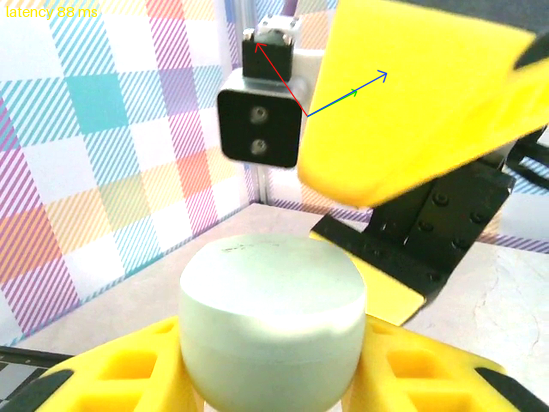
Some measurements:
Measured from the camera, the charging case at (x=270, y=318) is 5.3 centimetres away.
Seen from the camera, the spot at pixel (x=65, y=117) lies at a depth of 51.5 centimetres.
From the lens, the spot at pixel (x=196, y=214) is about 76.7 centimetres away.
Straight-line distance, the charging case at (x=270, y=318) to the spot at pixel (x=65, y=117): 58.1 centimetres.
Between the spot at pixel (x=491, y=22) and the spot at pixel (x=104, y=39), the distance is 63.3 centimetres.
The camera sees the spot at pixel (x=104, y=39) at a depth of 54.9 centimetres.
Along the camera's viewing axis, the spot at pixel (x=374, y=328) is 7.5 centimetres out.
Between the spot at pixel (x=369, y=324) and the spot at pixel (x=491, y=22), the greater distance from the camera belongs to the spot at pixel (x=369, y=324).
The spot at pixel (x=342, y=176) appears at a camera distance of 6.3 centimetres.
